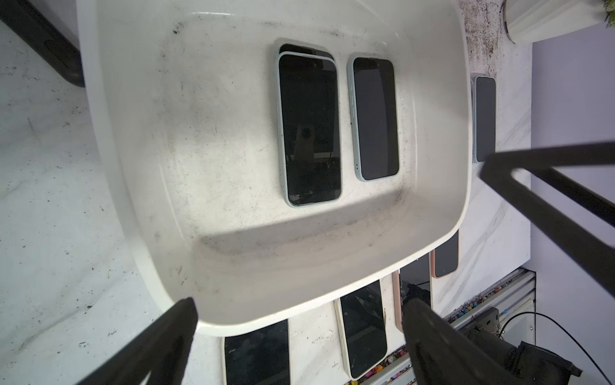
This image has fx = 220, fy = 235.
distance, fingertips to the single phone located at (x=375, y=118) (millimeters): 263
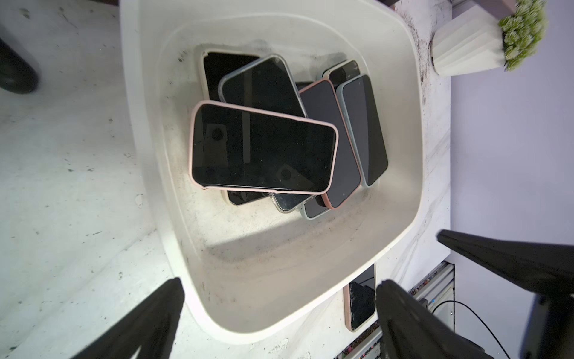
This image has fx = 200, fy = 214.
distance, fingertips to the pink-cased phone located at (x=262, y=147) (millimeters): 138
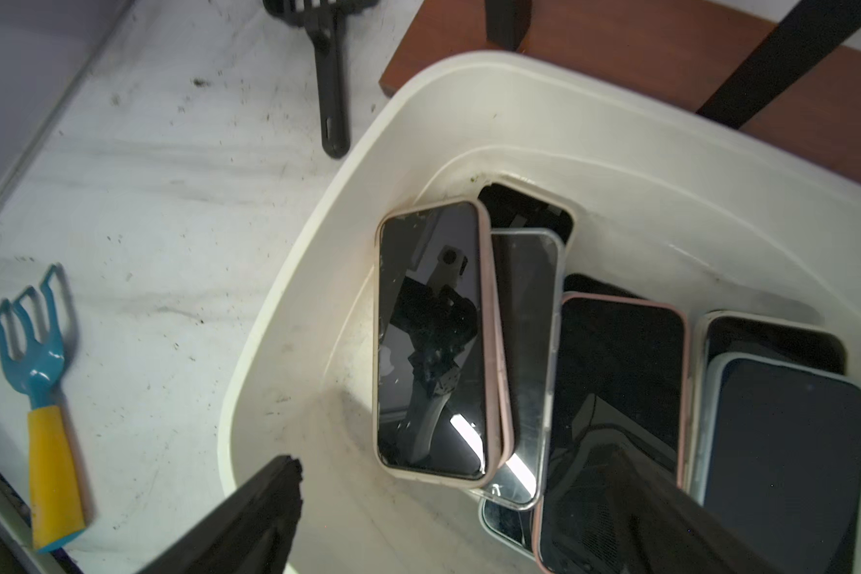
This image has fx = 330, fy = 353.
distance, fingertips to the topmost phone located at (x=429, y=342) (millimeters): 118
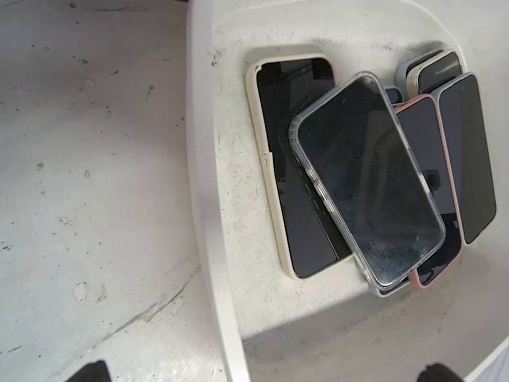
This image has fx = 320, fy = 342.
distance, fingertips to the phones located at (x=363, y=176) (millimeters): 178
